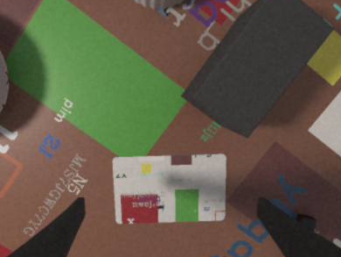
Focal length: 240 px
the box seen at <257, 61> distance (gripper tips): 9 cm
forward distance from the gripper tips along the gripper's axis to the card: 5 cm
